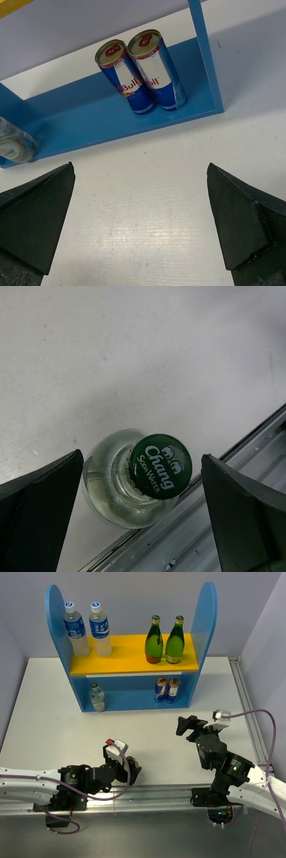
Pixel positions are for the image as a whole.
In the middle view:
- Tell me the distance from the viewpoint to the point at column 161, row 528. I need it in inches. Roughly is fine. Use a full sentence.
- The point at column 161, row 528 lies at roughly 10 inches from the camera.
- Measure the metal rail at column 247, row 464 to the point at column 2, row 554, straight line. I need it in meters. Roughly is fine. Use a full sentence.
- The distance of the metal rail at column 247, row 464 from the point at column 2, row 554 is about 0.28 meters.
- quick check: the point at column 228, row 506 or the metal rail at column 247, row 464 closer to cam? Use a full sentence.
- Depth-wise, of the point at column 228, row 506 and the metal rail at column 247, row 464, the nearer is the point at column 228, row 506.
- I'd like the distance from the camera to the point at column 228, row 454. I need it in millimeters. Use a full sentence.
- Seen from the camera, the point at column 228, row 454 lies at a depth of 293 millimeters.
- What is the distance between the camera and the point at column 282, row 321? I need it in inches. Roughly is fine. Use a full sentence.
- Along the camera's viewing axis, the point at column 282, row 321 is 15 inches out.
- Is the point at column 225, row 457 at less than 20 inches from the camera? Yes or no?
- yes
